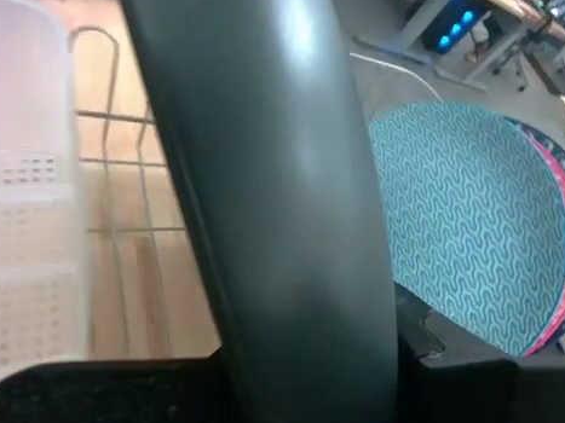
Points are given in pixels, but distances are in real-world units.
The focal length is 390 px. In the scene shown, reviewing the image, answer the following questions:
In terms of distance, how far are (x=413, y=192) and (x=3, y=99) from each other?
0.266 metres

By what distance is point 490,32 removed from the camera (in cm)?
283.7

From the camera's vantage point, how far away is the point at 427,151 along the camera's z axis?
0.299m

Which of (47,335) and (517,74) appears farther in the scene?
(517,74)

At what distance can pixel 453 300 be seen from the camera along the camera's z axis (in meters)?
0.269

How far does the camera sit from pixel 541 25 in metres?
2.432

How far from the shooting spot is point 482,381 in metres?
0.039

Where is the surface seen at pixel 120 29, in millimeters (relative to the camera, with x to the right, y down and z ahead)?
(-167, -189, 418)

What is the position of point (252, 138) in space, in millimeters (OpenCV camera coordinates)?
(-4, -10, 52)

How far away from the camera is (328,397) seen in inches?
2.21

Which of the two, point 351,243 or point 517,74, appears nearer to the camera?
point 351,243

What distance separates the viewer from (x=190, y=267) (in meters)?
0.317

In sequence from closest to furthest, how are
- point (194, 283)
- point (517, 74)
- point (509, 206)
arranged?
1. point (509, 206)
2. point (194, 283)
3. point (517, 74)

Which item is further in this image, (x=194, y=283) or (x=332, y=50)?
(x=194, y=283)

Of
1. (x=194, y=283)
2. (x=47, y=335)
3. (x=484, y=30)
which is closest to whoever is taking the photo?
(x=47, y=335)

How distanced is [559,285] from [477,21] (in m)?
3.098

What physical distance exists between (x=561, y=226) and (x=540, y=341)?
0.228ft

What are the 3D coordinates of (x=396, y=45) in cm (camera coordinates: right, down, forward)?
(75.8, -110.6, 256.2)

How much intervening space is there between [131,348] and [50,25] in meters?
0.194

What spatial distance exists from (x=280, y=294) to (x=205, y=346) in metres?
0.257

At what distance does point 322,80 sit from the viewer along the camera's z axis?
0.056 m

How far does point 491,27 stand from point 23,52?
3.290 m

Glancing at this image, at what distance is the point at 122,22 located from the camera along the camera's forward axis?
423mm
